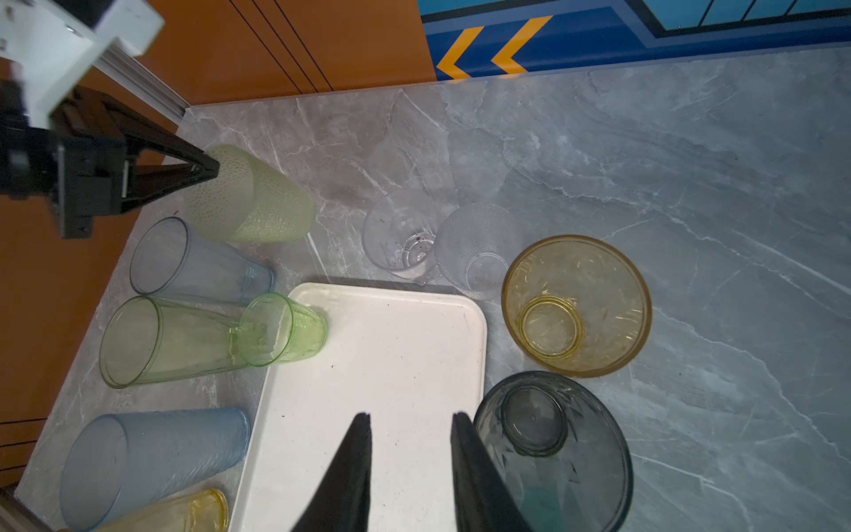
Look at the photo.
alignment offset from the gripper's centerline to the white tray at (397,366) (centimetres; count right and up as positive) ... [-1.8, -17.3]
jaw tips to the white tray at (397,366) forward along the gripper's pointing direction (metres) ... 0.193
